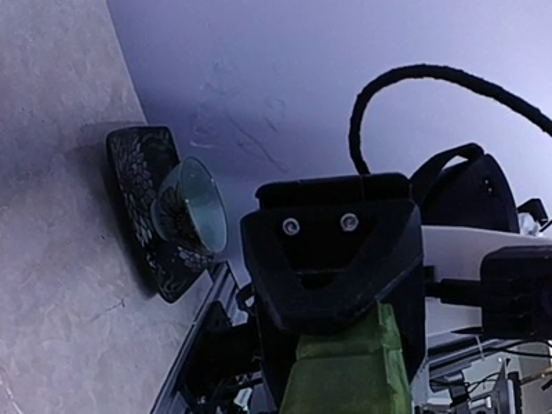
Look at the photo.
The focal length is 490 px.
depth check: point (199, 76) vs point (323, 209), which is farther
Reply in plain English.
Point (199, 76) lies farther out.
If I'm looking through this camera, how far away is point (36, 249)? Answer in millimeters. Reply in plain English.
I'd say 357 millimetres.
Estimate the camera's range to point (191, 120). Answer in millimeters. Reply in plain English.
Close to 732 millimetres.
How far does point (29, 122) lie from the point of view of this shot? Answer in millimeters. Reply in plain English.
Close to 391 millimetres.
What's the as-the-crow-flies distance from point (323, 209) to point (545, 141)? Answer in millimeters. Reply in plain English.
Somewhere around 657 millimetres.
